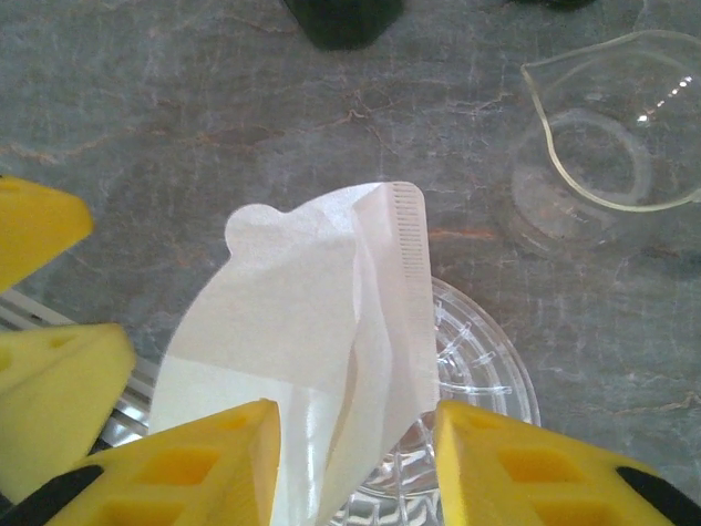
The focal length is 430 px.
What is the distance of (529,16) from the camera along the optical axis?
29.0 centimetres

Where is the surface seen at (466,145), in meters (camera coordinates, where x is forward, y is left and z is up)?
(0.298, -0.081, 0.082)

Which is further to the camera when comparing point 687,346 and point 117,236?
point 117,236

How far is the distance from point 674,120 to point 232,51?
320mm

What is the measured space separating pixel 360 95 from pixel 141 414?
30.9 centimetres

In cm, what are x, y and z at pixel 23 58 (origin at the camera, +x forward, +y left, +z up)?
(39.7, 30.0, 18.8)

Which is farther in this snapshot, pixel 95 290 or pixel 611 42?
pixel 95 290

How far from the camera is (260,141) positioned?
0.337 m

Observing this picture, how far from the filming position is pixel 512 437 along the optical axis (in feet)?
0.238

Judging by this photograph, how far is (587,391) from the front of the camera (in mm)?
276

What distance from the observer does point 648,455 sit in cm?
26.5

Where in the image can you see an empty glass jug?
(600, 140)

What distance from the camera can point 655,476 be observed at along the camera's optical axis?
61 mm

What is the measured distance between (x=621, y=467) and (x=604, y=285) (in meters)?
0.246

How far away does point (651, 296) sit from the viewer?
269 millimetres

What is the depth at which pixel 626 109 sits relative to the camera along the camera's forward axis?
0.275m

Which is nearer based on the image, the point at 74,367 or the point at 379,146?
the point at 74,367

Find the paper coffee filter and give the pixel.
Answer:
(308, 329)

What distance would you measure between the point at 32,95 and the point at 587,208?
0.474 metres
